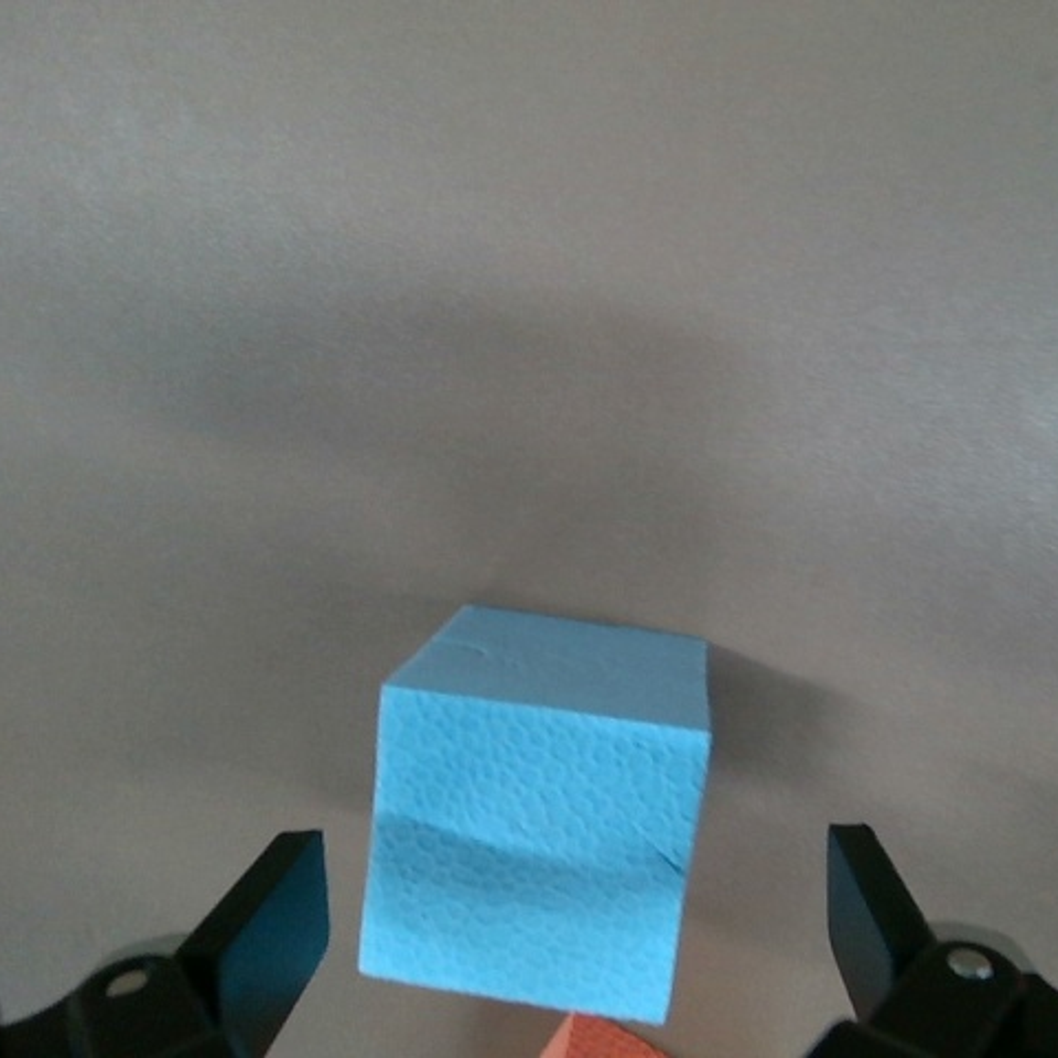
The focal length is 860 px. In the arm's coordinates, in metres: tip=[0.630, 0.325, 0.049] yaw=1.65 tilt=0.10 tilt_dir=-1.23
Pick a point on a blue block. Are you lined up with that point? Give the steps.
Blue block: at (543, 739)
Spot straight below the gripper: (577, 843)
Error right in the image ≈ -0.004 m
Error up in the image ≈ 0.024 m
Image right, in the arm's axes = (cos(yaw), sin(yaw)) = (cos(1.65), sin(1.65)) = (-0.079, 0.997)
Image up, in the arm's axes = (-sin(yaw), cos(yaw)) = (-0.997, -0.079)
Move = error right × image right + error up × image up = -0.004 × (-0.079, 0.997) + 0.024 × (-0.997, -0.079) = (-0.024, -0.006) m
New position = tip + move = (0.630, 0.325) + (-0.024, -0.006) = (0.606, 0.319) m
Distance to move = √((-0.024)² + (-0.006)²) = 0.025 m
Lined up (within 0.02 m)? 0.025 ≥ 0.02, so no
